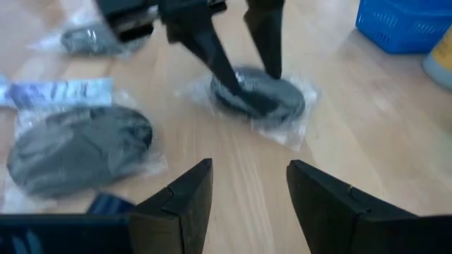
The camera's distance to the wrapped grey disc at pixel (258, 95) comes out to twenty-two centimetres.
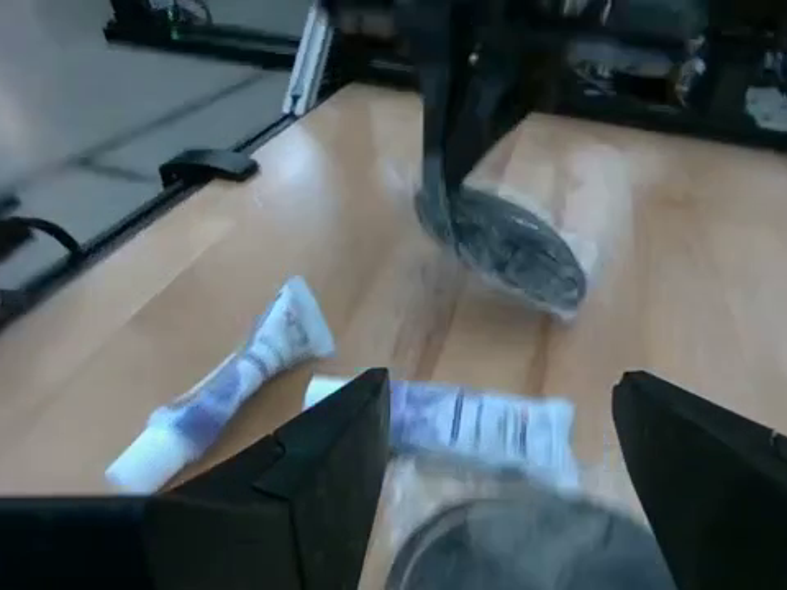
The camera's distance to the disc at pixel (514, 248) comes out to twenty-four centimetres.
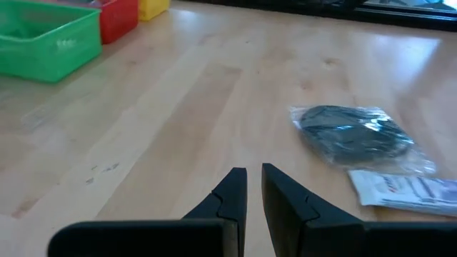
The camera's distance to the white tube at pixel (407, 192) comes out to sixteen centimetres.
